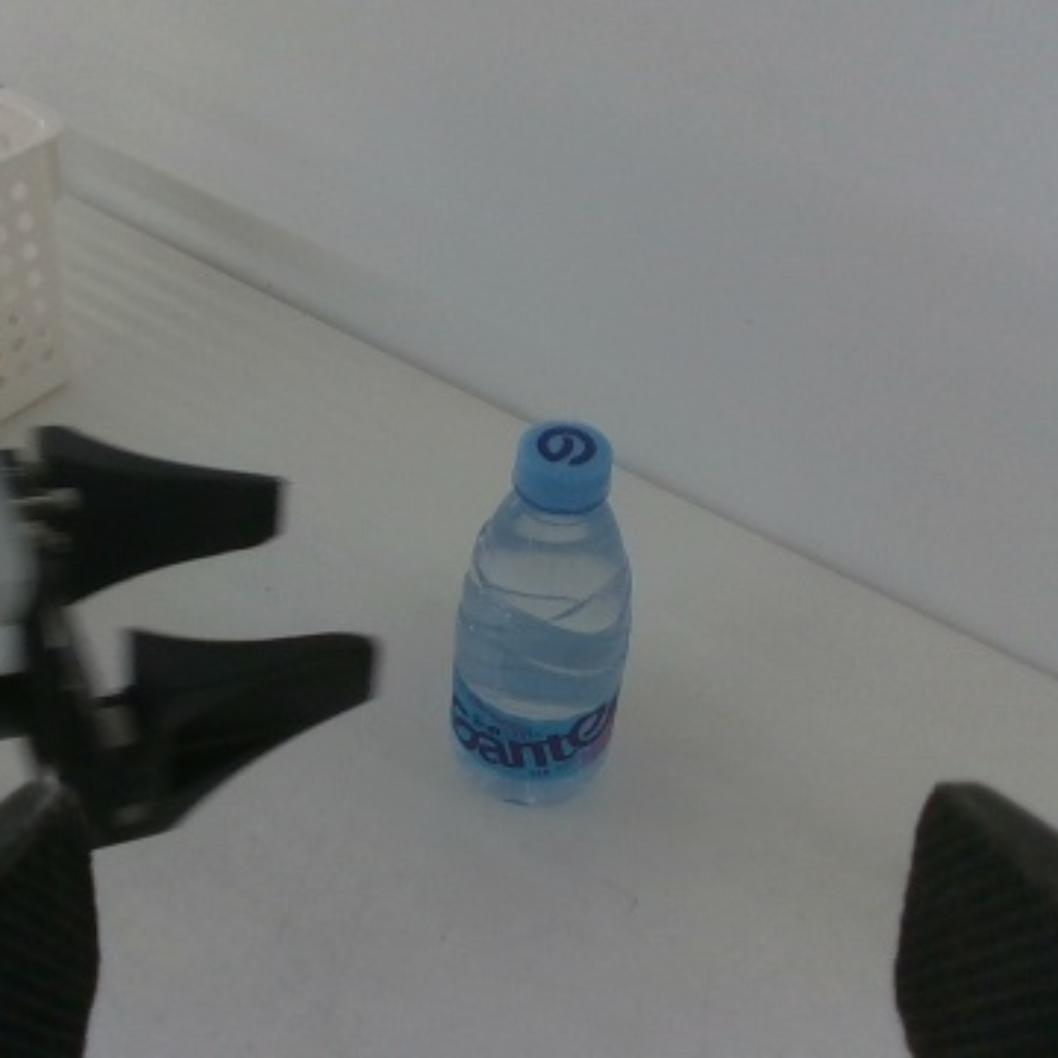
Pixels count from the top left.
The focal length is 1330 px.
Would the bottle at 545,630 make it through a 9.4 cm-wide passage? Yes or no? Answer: yes
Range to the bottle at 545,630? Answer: 45.0 cm
